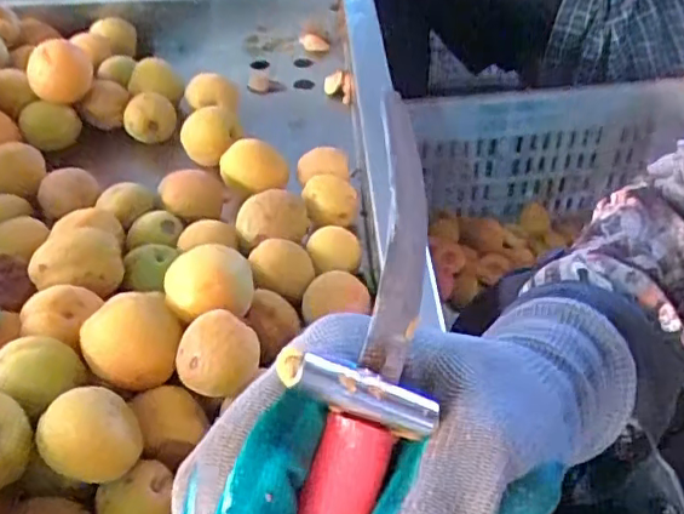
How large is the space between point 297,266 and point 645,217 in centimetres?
18.4

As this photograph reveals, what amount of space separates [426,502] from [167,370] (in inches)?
7.85

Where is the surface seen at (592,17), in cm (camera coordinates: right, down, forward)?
(29.1, -27.8, 77.7)

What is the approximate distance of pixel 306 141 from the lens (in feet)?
1.847

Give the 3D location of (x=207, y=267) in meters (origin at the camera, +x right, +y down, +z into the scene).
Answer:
(-0.065, 0.005, 0.327)

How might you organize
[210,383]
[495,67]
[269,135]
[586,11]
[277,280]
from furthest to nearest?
[495,67] > [586,11] > [269,135] > [277,280] > [210,383]

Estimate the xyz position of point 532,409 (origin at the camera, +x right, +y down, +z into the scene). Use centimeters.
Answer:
(5.0, 4.0, 17.5)

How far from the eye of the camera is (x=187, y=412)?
31.7 cm

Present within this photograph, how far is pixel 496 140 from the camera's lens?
31.64 inches

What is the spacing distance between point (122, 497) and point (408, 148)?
531mm

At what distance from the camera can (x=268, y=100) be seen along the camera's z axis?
21.80 inches

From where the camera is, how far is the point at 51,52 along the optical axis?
491 mm

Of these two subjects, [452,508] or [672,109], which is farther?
[672,109]

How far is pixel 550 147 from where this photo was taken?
32.84 inches

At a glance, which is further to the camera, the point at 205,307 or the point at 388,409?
the point at 205,307

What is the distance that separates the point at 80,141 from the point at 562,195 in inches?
24.46

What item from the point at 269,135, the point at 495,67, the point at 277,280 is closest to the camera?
the point at 277,280

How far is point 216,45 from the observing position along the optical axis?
0.615 metres

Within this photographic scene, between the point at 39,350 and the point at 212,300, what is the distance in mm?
80

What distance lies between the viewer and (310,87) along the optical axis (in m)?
0.565

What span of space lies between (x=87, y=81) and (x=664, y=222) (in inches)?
16.31

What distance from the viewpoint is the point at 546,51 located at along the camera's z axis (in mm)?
886

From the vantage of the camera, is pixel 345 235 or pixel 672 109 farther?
pixel 672 109
